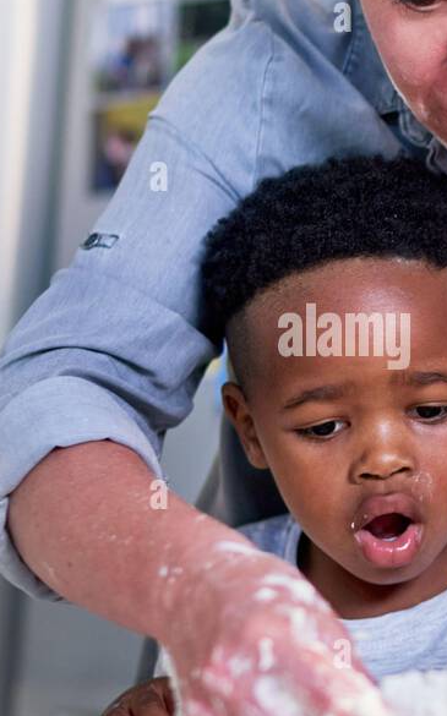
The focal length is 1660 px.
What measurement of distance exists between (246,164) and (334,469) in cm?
27

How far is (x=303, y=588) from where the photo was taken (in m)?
0.82

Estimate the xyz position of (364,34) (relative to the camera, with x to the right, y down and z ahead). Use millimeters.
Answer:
(118, -270, 1389)

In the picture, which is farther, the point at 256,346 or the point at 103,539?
the point at 256,346

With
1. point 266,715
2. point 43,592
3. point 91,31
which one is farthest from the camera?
point 91,31

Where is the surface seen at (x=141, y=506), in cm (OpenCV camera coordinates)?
(-5, 9, 97)

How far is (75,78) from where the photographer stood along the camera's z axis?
270 cm

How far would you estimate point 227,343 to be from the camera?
4.54 feet

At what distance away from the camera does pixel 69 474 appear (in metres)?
1.04

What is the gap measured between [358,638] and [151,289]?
0.32 meters

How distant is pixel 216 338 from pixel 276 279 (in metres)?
0.09

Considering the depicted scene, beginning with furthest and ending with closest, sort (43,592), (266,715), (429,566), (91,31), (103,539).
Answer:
(91,31)
(429,566)
(43,592)
(103,539)
(266,715)

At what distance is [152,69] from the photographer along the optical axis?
265cm

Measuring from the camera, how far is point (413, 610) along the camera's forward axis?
1.35 m

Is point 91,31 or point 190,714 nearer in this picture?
point 190,714

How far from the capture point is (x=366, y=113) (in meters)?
1.40

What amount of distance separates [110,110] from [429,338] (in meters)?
1.46

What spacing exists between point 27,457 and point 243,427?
0.38m

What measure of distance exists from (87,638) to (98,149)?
0.76m

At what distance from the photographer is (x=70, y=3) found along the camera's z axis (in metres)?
2.74

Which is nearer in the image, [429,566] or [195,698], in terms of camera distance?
[195,698]

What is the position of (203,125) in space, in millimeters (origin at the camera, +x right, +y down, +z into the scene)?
(-15, -185, 1329)

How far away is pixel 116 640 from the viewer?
2.56 metres
